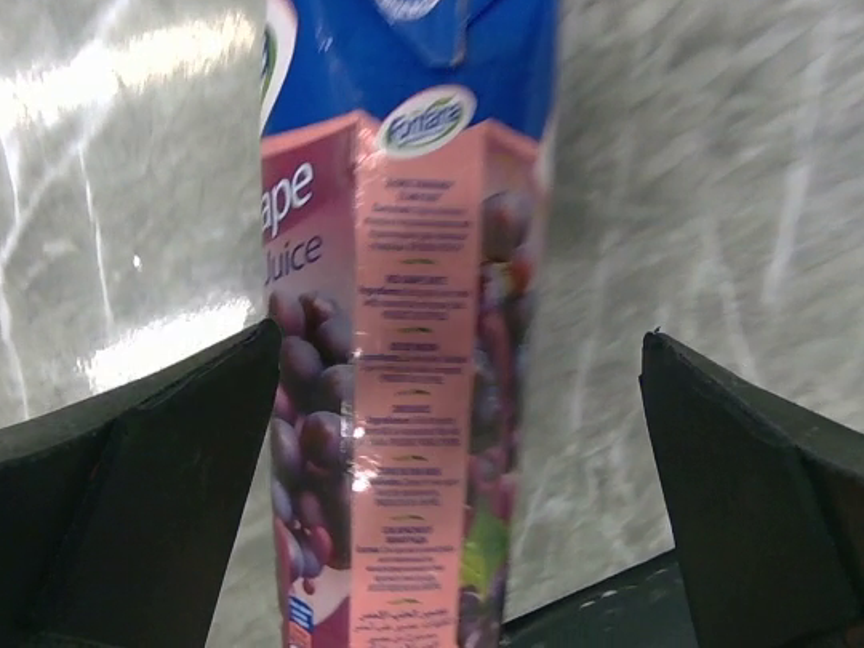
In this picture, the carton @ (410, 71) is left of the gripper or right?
left
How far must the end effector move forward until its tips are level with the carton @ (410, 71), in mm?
45 millimetres
